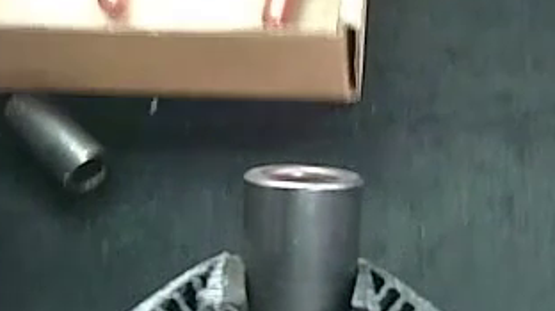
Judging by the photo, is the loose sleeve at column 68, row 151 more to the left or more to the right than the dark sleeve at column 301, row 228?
Left

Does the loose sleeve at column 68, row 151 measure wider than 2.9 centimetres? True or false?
False

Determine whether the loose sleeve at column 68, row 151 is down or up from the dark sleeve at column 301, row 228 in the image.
Up

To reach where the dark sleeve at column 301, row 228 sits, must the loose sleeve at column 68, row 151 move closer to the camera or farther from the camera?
Closer

